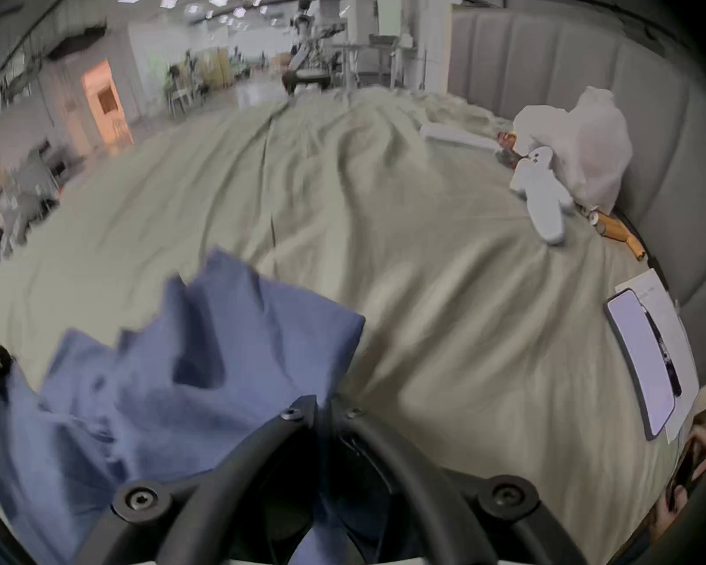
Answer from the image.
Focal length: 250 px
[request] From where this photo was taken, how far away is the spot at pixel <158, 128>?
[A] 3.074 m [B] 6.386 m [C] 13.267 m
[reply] [A] 3.074 m
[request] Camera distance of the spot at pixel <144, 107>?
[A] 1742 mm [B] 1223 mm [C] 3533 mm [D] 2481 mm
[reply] [C] 3533 mm
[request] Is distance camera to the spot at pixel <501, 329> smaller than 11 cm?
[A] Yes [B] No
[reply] [B] No
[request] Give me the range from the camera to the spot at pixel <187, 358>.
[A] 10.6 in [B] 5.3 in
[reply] [B] 5.3 in
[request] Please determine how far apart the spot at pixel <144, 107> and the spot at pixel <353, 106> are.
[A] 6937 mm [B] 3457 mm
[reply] [A] 6937 mm
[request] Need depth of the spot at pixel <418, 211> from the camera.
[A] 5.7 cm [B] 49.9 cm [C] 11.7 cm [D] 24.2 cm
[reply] [D] 24.2 cm
